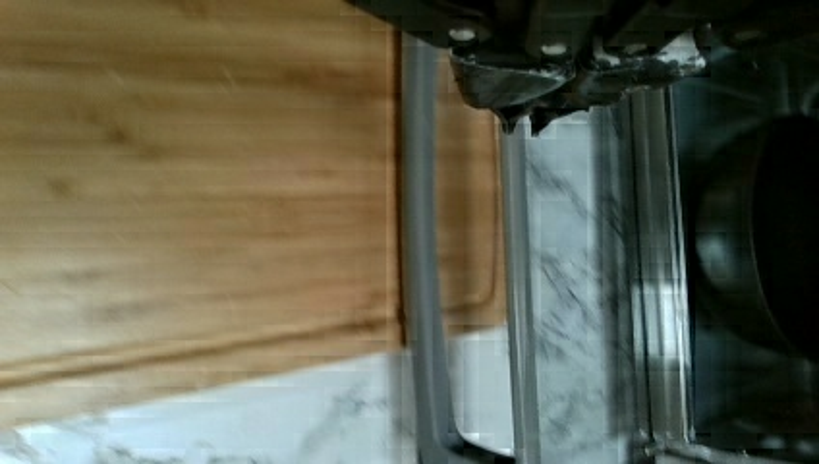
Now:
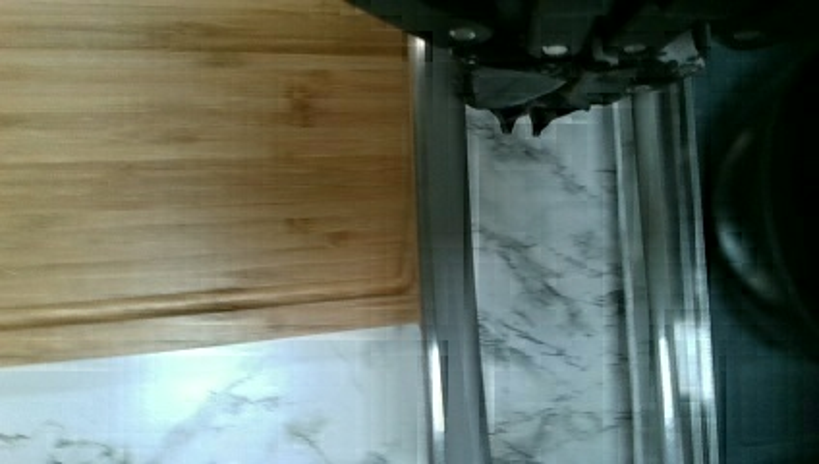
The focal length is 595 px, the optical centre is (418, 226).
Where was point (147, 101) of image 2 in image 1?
[293, 137]
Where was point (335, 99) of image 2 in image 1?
[437, 138]
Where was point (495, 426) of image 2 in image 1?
[538, 407]
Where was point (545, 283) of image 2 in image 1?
[568, 289]
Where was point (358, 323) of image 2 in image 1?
[460, 332]
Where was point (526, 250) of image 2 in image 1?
[557, 263]
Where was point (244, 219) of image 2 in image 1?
[374, 245]
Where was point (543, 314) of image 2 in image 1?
[568, 314]
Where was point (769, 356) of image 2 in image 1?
[718, 340]
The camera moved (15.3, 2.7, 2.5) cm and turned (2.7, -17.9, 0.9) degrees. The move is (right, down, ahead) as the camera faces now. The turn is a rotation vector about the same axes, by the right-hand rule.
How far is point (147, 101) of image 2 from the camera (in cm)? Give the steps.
In image 1: (293, 137)
Lens distortion: small
Without the rotation = (293, 137) rotated by (-2.7, 17.9, -0.9) degrees = (480, 167)
Disparity in x = 480 − 147 = 333 px
Pixels from centre = 480 − 418 = 62 px
Depth = (focal length × move right − pixels from centre × move ahead) ÷ disparity = (595 × 15.3 − 62 × 2.5) ÷ 333 = (9103.5 − 155) ÷ 333 = 8948.5 ÷ 333 = 26.9 cm
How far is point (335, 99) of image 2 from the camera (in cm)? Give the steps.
In image 1: (437, 138)
Lens distortion: small
Without the rotation = (437, 138) rotated by (-2.7, 17.9, -0.9) degrees = (629, 160)
Disparity in x = 629 − 335 = 294 px
Pixels from centre = 629 − 418 = 211 px
Depth = (focal length × move right − pixels from centre × move ahead) ÷ disparity = (595 × 15.3 − 211 × 2.5) ÷ 294 = (9103.5 − 527.5) ÷ 294 = 8576 ÷ 294 = 29.2 cm
